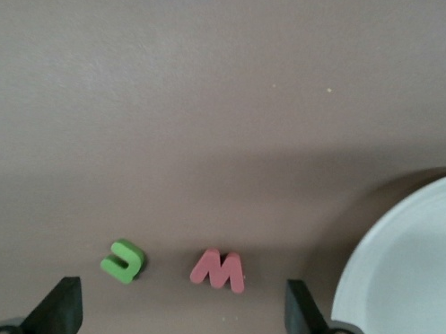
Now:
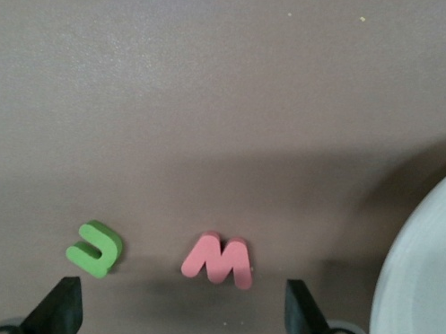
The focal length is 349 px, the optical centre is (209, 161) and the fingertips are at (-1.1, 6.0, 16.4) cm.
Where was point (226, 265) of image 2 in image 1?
[224, 274]
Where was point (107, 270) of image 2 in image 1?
[132, 278]
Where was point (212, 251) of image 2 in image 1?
[213, 263]
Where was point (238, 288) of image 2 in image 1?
[234, 292]
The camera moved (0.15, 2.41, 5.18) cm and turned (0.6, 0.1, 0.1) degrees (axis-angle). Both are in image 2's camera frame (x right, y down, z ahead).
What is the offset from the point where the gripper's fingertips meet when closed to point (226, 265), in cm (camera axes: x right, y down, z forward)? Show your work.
Same point in image 1: (224, 274)
Lens distortion: small
With the camera's turn undone = (224, 274) rotated by (-0.6, -0.1, -0.1) degrees = (224, 278)
Shift in y = 278 - 265 = 13 px
Pixels from centre = 278 - 161 = 117 px
Depth = (focal length * move down - pixels from centre * move ahead) / shift = (349 * 2.41 - 117 * 5.18) / 13 = (841.09 - 606.06) / 13 = 235.03 / 13 = 18.1 cm
Right of the camera = (x - centre x) * depth / focal length = (226 - 209) * 18.1 / 349 = 0.9 cm
Down from the camera = (y - centre y) * depth / focal length = (265 - 161) * 18.1 / 349 = 5.4 cm
Offset = (right, down, depth) - fingertips = (0.9, 5.4, 18.1) - (-1.1, 6.0, 16.4) = (2.0, -0.6, 1.7) cm
If I closed now, would that point be between the fingertips? no
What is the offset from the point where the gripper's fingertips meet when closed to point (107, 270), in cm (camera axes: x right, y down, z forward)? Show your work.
Same point in image 1: (132, 278)
Lens distortion: small
With the camera's turn undone = (132, 278) rotated by (-0.6, -0.1, -0.1) degrees = (131, 282)
Shift in x = 131 - 107 = 24 px
Pixels from centre = 131 - 209 = -78 px
Depth = (focal length * move right - pixels from centre * move ahead) / shift = (349 * 0.15 - (-78) * 5.18) / 24 = (52.35 - (-404.04)) / 24 = 456.39 / 24 = 19.0 cm
Right of the camera = (x - centre x) * depth / focal length = (107 - 209) * 19.0 / 349 = -5.6 cm
Down from the camera = (y - centre y) * depth / focal length = (270 - 161) * 19.0 / 349 = 5.9 cm
Offset = (right, down, depth) - fingertips = (-5.6, 5.9, 19.0) - (-1.1, 6.0, 16.4) = (-4.5, -0.1, 2.6) cm
If I closed now, would that point be between the fingertips? no
